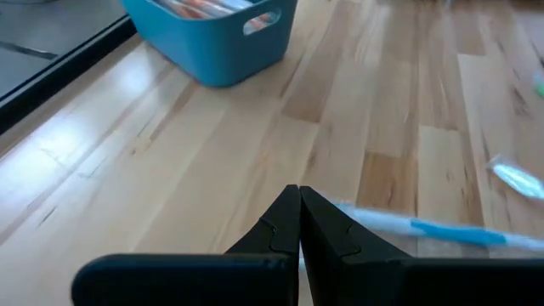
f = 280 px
- How much distance separates the camera from the spot at (121, 126)?
- 256 mm from the camera.
- Distance of the spot at (479, 150) from the lens?
- That's 233 mm.
- Give me the depth of the spot at (174, 87).
- Roughly 294 mm from the viewpoint.
- What's the as-the-crow-flies distance from the spot at (316, 154) to the spot at (70, 79)?
- Estimated: 281 mm.
- What's farther from the viewpoint: the spot at (70, 79) or the spot at (316, 154)?
- Farther: the spot at (70, 79)
- Range to the spot at (467, 155)?
- Approximately 229 mm.
